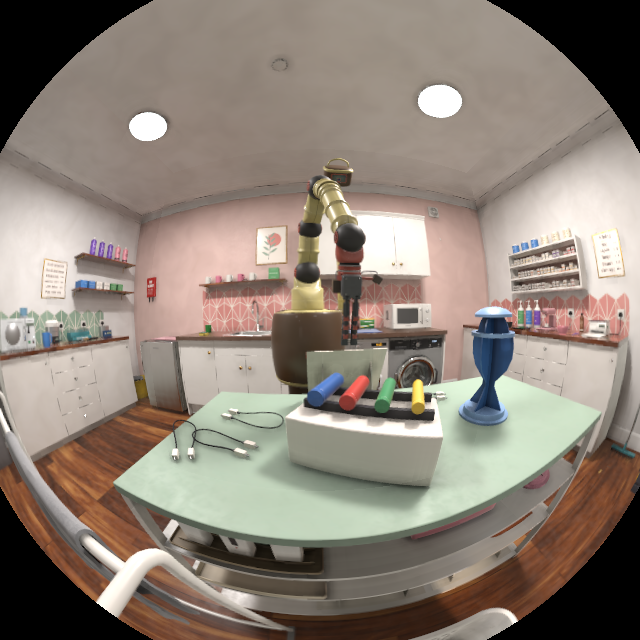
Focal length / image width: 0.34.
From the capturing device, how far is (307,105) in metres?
1.12

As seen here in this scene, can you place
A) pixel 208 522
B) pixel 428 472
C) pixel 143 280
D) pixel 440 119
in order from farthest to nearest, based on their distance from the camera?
pixel 143 280, pixel 440 119, pixel 428 472, pixel 208 522

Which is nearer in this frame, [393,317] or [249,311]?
[393,317]

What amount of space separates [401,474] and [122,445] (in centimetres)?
224.8

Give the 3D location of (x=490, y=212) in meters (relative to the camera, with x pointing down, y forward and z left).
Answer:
(-1.553, 2.184, -2.463)

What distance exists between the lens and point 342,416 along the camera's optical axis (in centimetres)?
38.2

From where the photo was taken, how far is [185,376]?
1986mm

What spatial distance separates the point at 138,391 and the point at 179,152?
9.792ft

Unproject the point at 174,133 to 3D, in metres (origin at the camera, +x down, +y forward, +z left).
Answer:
(-1.673, 1.112, 1.305)

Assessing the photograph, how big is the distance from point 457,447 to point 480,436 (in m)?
0.09

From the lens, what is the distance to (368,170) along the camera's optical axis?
82.45 inches

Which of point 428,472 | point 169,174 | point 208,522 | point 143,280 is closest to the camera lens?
point 208,522

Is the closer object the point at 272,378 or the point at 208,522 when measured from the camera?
the point at 208,522

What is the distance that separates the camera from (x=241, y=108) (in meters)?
1.06

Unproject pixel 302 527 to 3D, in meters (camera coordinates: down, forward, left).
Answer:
(0.310, 0.219, 0.026)

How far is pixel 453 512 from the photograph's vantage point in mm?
200

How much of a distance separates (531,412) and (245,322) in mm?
2663

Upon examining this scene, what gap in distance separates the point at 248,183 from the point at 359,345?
2.36 meters

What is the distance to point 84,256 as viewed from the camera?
137.7 centimetres

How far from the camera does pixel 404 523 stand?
20.7cm

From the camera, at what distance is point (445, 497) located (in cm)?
23.9

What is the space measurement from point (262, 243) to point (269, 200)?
620 millimetres

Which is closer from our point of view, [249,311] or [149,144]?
[149,144]
